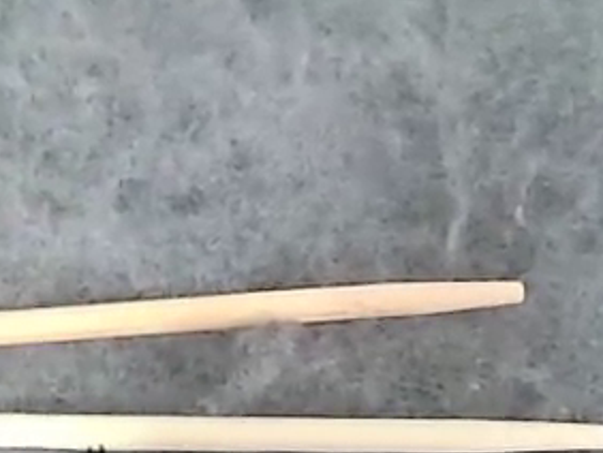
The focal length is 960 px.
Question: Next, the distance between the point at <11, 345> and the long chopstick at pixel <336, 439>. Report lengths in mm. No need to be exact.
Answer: Approximately 55 mm.

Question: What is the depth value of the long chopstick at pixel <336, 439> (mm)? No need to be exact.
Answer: Its depth is about 154 mm.

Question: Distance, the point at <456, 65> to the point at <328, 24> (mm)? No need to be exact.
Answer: That's roughly 23 mm.

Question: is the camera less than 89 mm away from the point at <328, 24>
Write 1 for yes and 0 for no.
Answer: 0

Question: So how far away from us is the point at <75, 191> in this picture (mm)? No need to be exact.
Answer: It's roughly 157 mm from the lens.

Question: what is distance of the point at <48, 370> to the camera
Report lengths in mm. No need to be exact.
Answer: 151 mm or so.

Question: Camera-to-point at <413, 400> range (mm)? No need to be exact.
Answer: Around 161 mm.

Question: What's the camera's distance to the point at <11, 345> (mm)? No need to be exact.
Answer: Around 151 mm.

